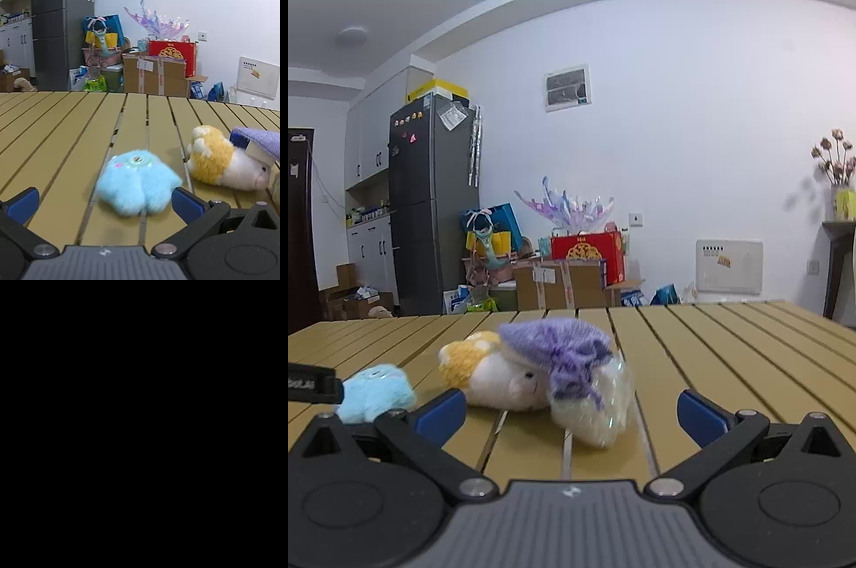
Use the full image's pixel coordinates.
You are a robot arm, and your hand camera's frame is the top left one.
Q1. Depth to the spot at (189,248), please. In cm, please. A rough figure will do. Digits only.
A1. 7

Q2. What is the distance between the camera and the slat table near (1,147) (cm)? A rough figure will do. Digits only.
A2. 31

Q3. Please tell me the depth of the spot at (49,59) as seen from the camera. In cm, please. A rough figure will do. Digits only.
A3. 197

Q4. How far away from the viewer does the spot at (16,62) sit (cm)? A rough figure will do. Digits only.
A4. 252

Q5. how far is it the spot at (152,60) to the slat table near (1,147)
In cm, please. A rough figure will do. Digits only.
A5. 138

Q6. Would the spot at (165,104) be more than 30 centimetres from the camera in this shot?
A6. Yes.

